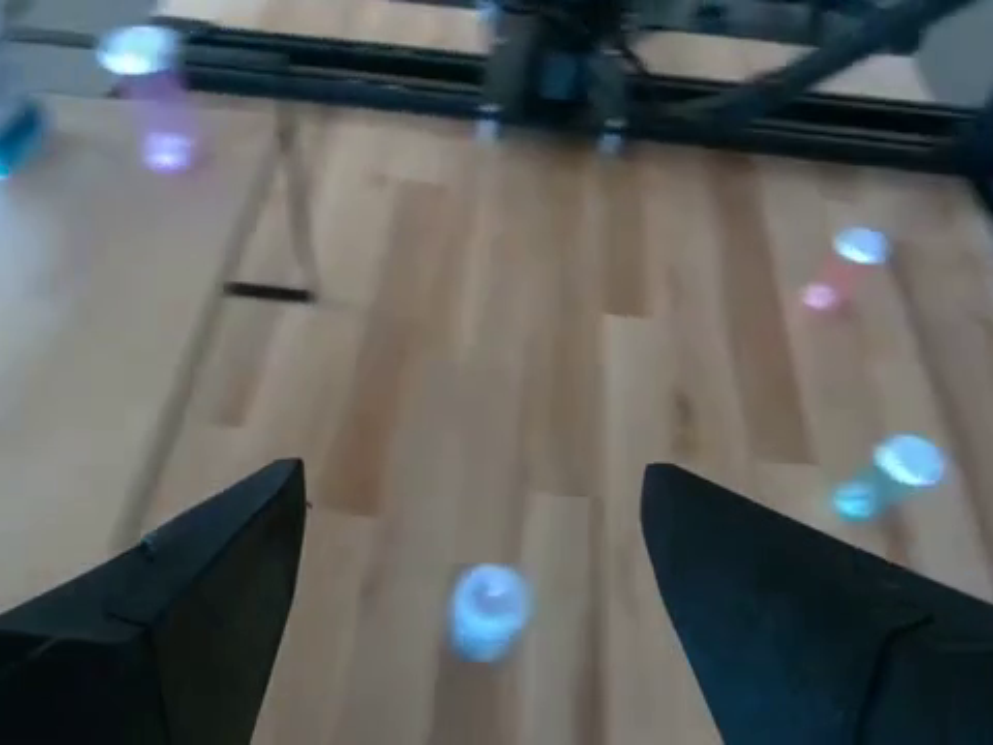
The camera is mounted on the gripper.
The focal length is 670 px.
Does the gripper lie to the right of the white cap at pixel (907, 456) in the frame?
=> No
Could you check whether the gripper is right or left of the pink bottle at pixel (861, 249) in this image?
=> Left
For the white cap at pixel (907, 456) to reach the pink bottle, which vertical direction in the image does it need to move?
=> Up
